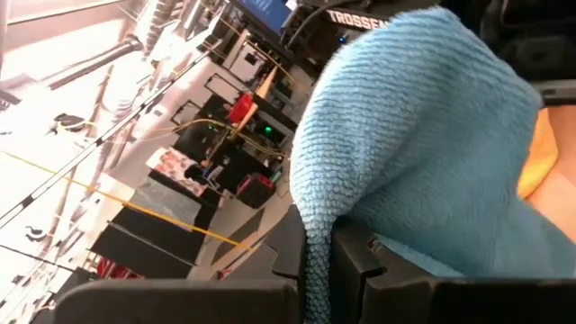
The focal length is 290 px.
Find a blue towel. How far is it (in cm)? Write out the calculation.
Location: (412, 139)
Endpoints: (290, 182), (530, 137)
Size in pixels = √((530 − 290)² + (182 − 137)²) = 244 px
Actual size ≈ 7.8 cm
Depth = focal length × actual size ÷ size in pixels = 290 × 7.8 ÷ 244 = 9.3 cm
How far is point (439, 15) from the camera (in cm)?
8.2
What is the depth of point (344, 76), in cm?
8.6
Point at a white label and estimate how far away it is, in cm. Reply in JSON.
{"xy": [364, 22], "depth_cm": 35.3}
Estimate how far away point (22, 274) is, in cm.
348.1
